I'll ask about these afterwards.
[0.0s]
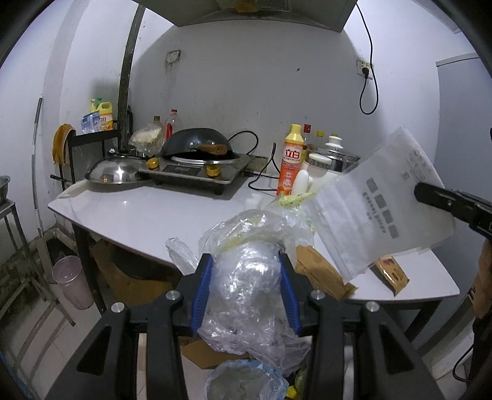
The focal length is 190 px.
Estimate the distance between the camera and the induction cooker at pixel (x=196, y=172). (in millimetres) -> 531
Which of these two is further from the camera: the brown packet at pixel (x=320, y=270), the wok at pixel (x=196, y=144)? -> wok
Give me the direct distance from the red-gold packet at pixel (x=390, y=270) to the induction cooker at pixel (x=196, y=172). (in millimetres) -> 541
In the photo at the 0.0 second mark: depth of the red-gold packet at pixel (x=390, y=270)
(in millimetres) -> 264
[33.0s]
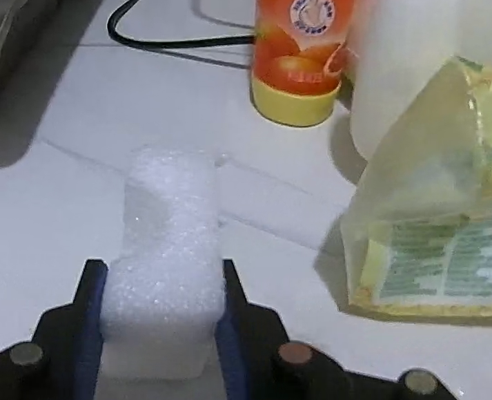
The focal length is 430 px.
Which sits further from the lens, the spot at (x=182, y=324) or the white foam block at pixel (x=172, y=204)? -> white foam block at pixel (x=172, y=204)
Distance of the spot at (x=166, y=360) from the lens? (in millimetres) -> 112
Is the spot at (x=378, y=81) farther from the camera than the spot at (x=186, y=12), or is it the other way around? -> spot at (x=186, y=12)
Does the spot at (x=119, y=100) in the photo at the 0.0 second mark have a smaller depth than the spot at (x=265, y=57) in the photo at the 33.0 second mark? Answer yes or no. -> no
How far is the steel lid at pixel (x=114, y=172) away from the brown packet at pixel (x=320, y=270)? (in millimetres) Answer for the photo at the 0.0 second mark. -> 683
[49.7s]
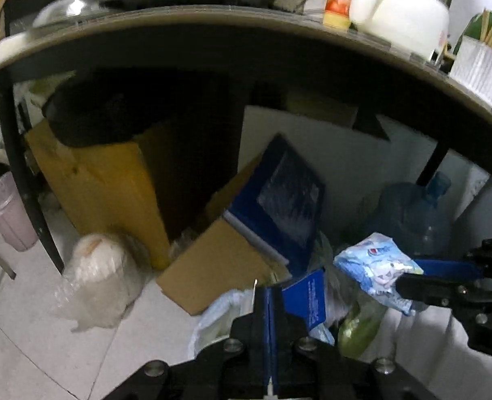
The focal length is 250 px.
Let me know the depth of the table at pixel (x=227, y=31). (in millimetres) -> 148
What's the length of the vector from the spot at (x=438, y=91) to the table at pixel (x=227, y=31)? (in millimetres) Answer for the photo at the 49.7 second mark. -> 154
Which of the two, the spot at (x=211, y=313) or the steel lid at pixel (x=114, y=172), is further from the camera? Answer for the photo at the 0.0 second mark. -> steel lid at pixel (x=114, y=172)
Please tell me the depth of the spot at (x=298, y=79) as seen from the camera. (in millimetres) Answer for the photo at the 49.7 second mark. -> 175
